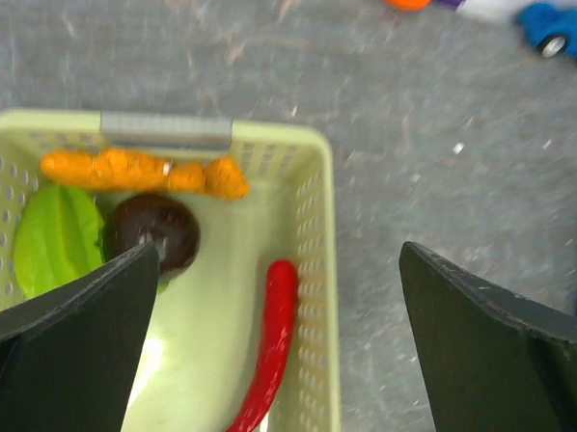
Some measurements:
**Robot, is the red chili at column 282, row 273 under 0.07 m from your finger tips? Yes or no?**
no

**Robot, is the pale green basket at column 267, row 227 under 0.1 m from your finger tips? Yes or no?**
no

